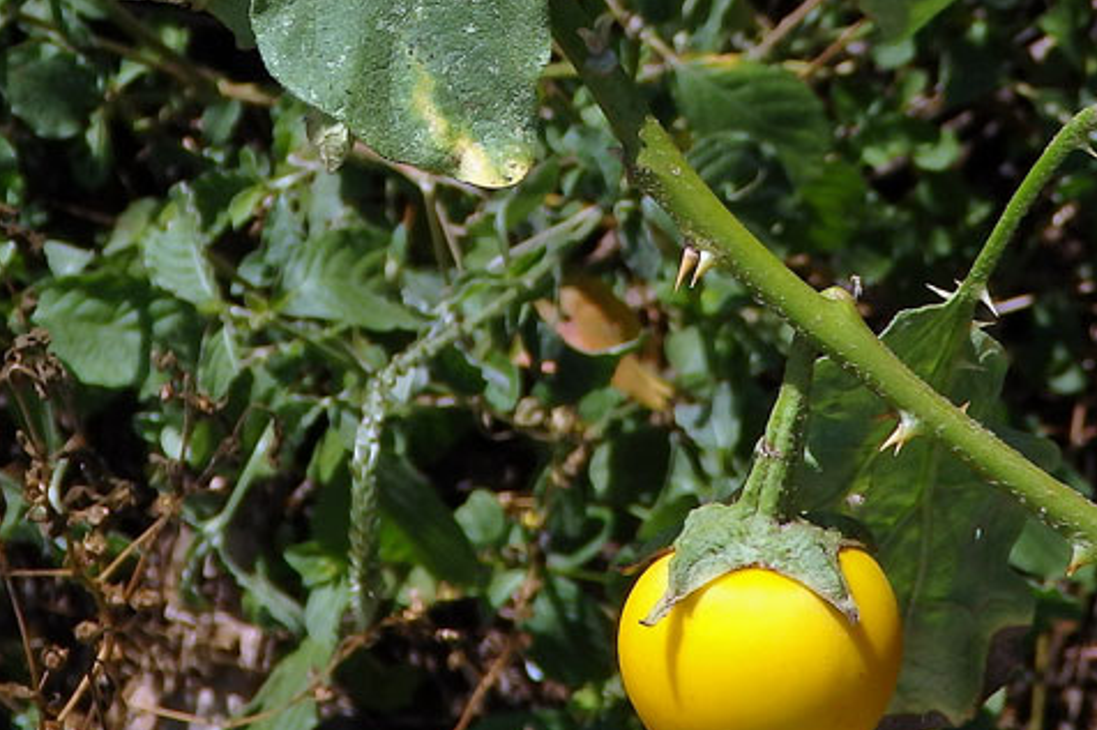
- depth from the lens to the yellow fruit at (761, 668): 33.6 cm
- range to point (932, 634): 38.5 cm
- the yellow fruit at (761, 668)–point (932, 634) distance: 5.5 cm
